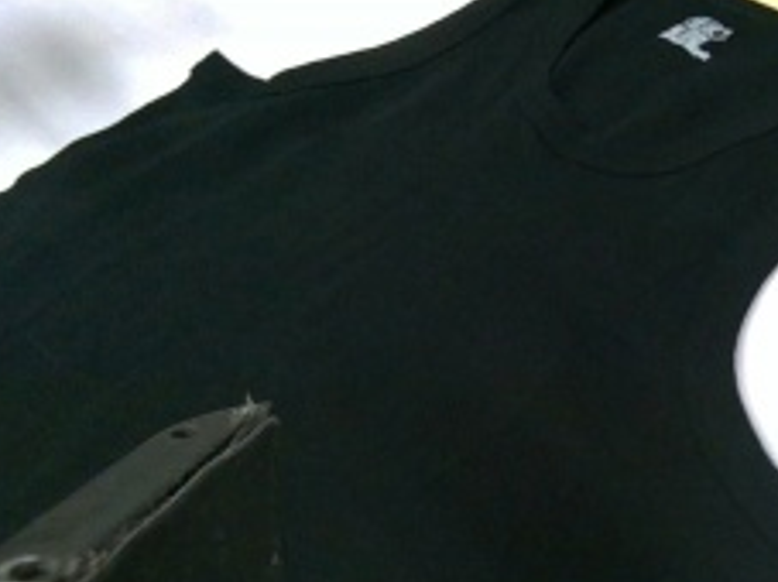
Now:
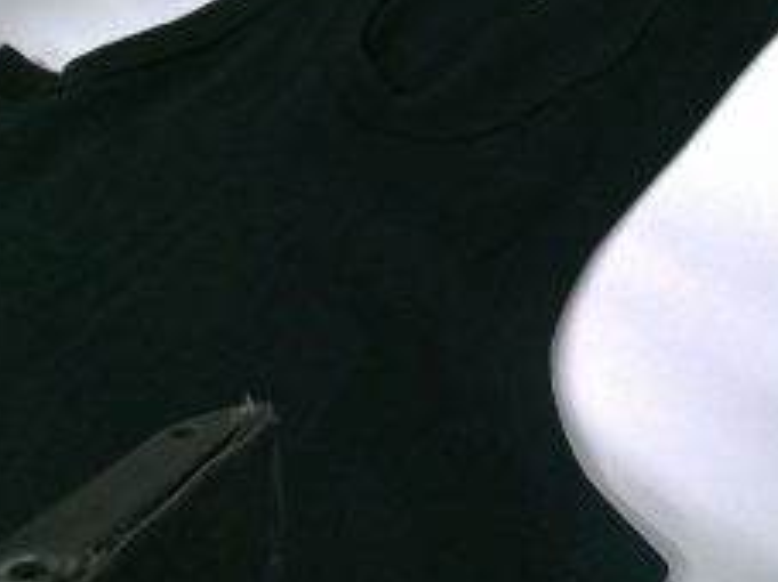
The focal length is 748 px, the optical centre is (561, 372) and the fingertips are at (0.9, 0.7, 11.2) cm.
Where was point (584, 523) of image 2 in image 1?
[771, 498]
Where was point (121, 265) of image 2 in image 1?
[337, 250]
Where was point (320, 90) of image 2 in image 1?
[512, 120]
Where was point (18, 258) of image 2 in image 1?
[237, 236]
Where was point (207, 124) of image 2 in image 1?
[410, 139]
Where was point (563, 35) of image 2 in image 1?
[729, 98]
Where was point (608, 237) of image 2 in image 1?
out of view
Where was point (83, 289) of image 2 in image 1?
[302, 267]
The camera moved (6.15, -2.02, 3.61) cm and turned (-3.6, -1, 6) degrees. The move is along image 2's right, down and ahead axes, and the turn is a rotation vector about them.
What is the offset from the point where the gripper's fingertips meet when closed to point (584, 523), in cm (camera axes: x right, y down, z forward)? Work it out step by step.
Same point in image 1: (771, 498)
Lens distortion: small
Corrected for the turn = (771, 498) rotated by (3.6, 1, -6) degrees = (793, 428)
Disparity in x = 793 - 584 = 209 px
Pixels from centre = 793 - 561 = 232 px
Depth = (focal length × move right - pixels from centre × move ahead) / disparity = (748 × 6.15 - 232 × 3.61) / 209 = (4600.2 - 837.52) / 209 = 3762.68 / 209 = 18.0 cm
Right of the camera = (x - centre x) × depth / focal length = (584 - 561) × 18.0 / 748 = 0.6 cm
Down from the camera = (y - centre y) × depth / focal length = (523 - 372) × 18.0 / 748 = 3.6 cm
From the fingertips = (right, down, depth) - fingertips = (0.6, 3.6, 18.0) - (0.9, 0.7, 11.2) = (-0.3, 2.9, 6.8) cm
Between the fingers? no
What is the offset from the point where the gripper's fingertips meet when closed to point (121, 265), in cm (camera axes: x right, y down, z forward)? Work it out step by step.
Same point in image 1: (337, 250)
Lens distortion: small
Corrected for the turn = (337, 250) rotated by (3.6, 1, -6) degrees = (335, 226)
Disparity in x = 335 - 121 = 214 px
Pixels from centre = 335 - 561 = -226 px
Depth = (focal length × move right - pixels from centre × move ahead) / disparity = (748 × 6.15 - (-226) × 3.61) / 214 = (4600.2 - (-815.86)) / 214 = 5416.06 / 214 = 25.3 cm
Right of the camera = (x - centre x) × depth / focal length = (121 - 561) × 25.3 / 748 = -14.9 cm
Down from the camera = (y - centre y) × depth / focal length = (265 - 372) × 25.3 / 748 = -3.6 cm
From the fingertips = (right, down, depth) - fingertips = (-14.9, -3.6, 25.3) - (0.9, 0.7, 11.2) = (-15.8, -4.3, 14.1) cm
Between the fingers? no
